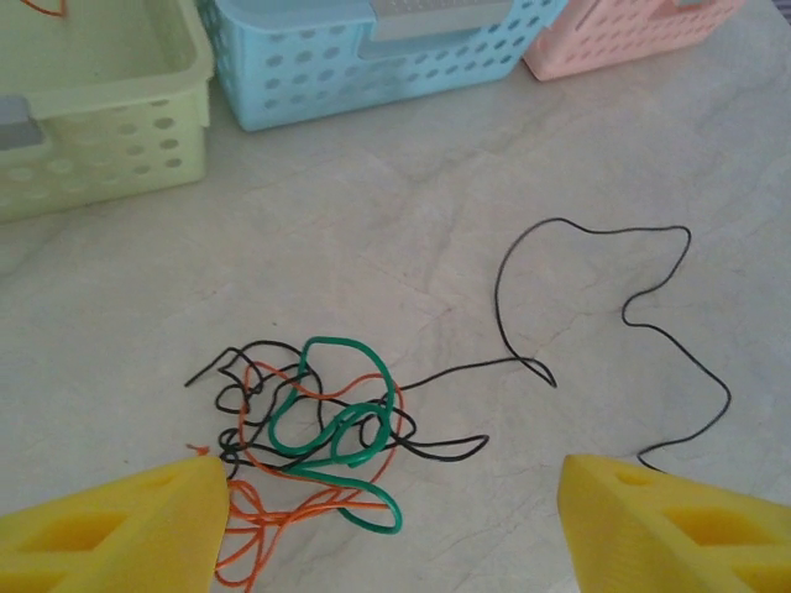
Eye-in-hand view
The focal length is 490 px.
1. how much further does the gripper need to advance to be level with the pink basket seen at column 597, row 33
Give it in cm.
28.8 centimeters
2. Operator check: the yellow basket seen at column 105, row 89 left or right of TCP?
left
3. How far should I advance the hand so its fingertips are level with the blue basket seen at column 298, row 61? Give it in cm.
18.9 centimeters
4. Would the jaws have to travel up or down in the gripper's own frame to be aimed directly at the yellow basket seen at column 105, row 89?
up
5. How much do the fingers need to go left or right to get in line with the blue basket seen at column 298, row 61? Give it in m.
0.043 meters to the left
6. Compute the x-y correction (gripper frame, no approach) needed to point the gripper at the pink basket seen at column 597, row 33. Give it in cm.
13.6 centimeters to the right, 9.0 centimeters up
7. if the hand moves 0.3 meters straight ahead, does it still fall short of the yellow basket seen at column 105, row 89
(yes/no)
no
